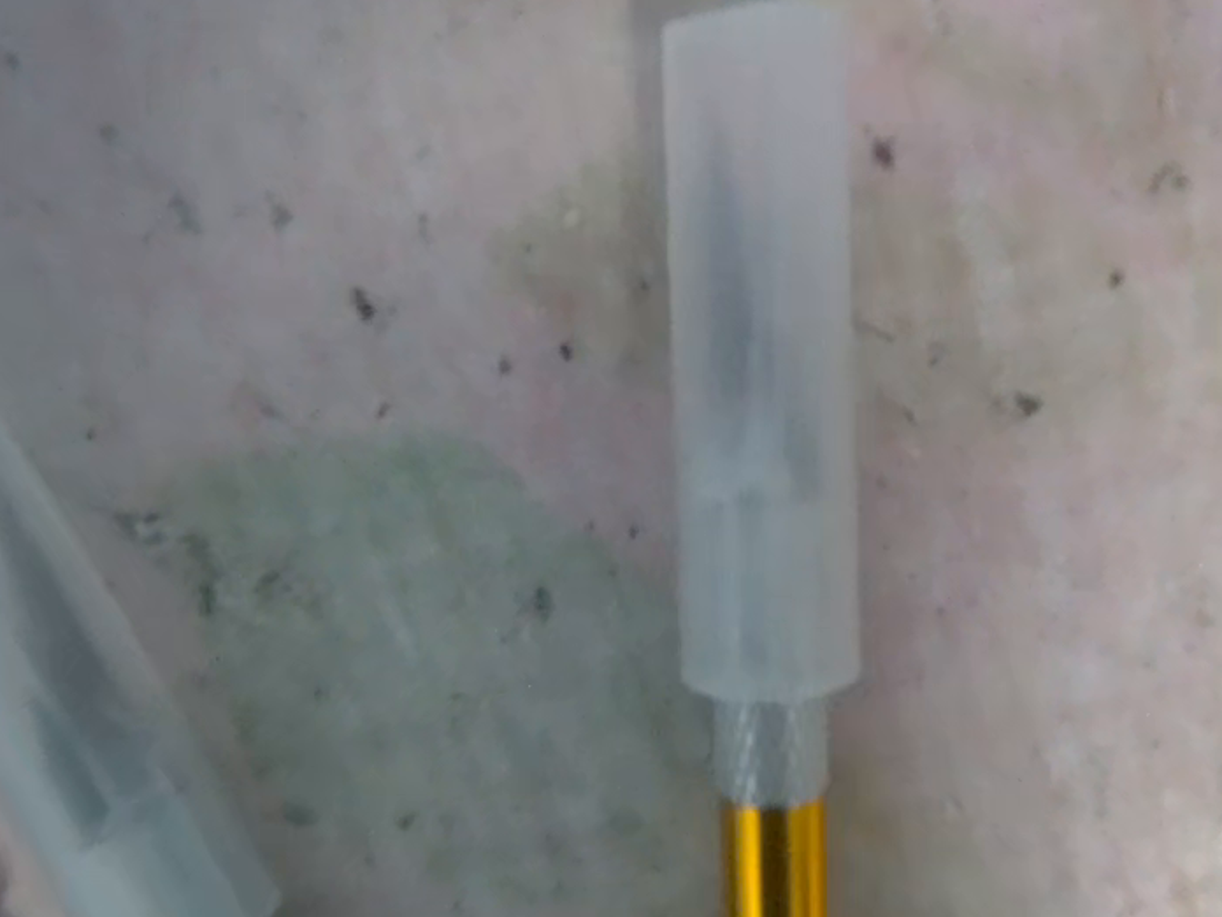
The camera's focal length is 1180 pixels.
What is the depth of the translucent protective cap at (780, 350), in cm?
8.0
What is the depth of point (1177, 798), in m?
0.09
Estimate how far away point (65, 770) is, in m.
0.09
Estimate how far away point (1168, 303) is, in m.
0.08
